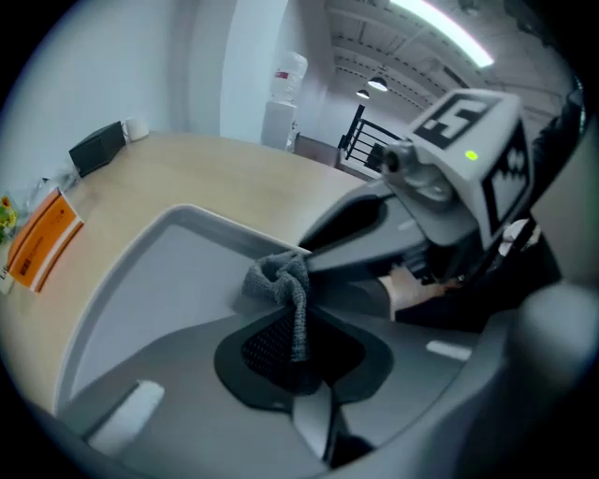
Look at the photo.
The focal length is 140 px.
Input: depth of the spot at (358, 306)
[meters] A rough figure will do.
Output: 0.13 m
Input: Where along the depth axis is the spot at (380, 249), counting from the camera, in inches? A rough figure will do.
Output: 3 in
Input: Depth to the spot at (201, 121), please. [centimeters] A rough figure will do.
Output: 57 cm
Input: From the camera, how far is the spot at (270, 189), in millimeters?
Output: 234 mm
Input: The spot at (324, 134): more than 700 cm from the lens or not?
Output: no
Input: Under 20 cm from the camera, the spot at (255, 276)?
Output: yes
